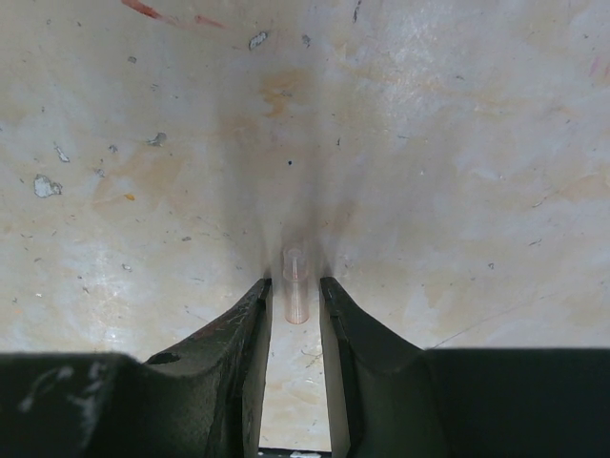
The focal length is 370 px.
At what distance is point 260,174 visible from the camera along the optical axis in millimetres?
122

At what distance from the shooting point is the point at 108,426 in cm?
3.1

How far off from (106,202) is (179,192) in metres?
0.026

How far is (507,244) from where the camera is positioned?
0.141 metres

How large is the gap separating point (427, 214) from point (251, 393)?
84 millimetres

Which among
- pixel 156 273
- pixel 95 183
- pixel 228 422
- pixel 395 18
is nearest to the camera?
pixel 228 422

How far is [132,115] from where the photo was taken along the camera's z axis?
4.34 inches

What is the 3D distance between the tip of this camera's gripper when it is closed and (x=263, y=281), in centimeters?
1.5

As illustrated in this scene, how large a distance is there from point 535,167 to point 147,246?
0.454 ft

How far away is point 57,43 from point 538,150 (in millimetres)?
146

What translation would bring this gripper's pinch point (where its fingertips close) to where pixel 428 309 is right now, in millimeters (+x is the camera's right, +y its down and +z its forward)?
(57, 13, 11)

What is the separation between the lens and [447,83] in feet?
0.353

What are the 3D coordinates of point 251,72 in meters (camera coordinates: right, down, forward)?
(-0.015, -0.045, 0.104)

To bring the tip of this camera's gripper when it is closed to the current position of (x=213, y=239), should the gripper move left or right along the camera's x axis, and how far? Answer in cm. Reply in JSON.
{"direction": "left", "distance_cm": 3.0}

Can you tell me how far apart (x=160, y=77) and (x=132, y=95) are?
10mm

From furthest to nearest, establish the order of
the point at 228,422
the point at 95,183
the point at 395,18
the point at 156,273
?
the point at 156,273
the point at 95,183
the point at 395,18
the point at 228,422

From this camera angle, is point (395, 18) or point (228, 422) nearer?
point (228, 422)

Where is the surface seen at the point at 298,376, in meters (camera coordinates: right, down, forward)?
(-0.003, 0.072, 0.185)

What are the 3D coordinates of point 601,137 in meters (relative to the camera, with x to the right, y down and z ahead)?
(0.095, -0.030, 0.118)

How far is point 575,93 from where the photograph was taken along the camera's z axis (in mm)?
110

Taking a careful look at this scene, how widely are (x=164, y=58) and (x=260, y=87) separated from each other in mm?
27

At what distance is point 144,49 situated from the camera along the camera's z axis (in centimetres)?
10.0

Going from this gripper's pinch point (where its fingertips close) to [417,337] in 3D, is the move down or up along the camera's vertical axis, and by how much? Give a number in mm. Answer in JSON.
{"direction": "down", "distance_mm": 28}

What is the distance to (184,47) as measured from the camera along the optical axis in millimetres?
100

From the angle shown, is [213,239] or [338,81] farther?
[213,239]

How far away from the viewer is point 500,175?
0.125m

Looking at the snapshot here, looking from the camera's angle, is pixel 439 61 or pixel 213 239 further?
pixel 213 239
